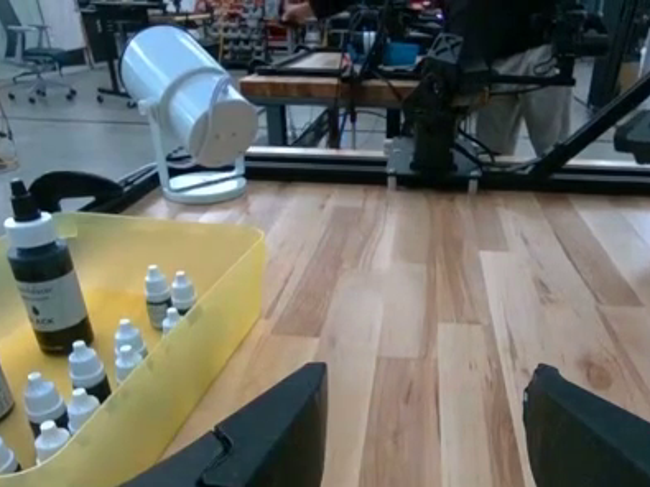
Does the taller dark bottle at (38, 255) lie on the left-hand or right-hand side of the gripper?

left

What's the distance between the gripper's fingertips and the yellow tray at (117, 244), in centimeters? Leave out the unit.

40.5

how much further forward from the fingertips to the taller dark bottle at (38, 255)
(in centimeters) Leave out the unit.

23.2

